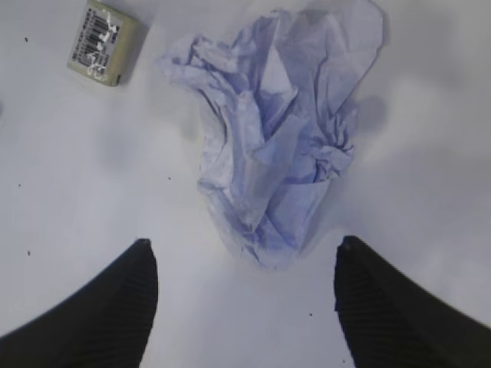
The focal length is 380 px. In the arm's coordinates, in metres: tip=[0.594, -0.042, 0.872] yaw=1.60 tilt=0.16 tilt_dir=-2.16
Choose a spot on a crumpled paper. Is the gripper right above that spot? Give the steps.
Crumpled paper: pixel (281, 146)
Going straight down, the gripper lands at: (250, 215)
Error right in the image ≈ 0.011 m
Error up in the image ≈ 0.028 m
Image right, in the arm's axes = (cos(yaw), sin(yaw)) = (cos(1.60), sin(1.60)) = (-0.029, 1.000)
Image up, in the arm's axes = (-sin(yaw), cos(yaw)) = (-1.000, -0.029)
Move = error right × image right + error up × image up = 0.011 × (-0.029, 1.000) + 0.028 × (-1.000, -0.029) = (-0.028, 0.010) m
Goal = tip + move = (0.594, -0.042) + (-0.028, 0.010) = (0.566, -0.032) m
Length of the move = √((-0.028)² + 0.010²) = 0.030 m
Lined up (within 0.02 m)? 0.030 ≥ 0.02, so no
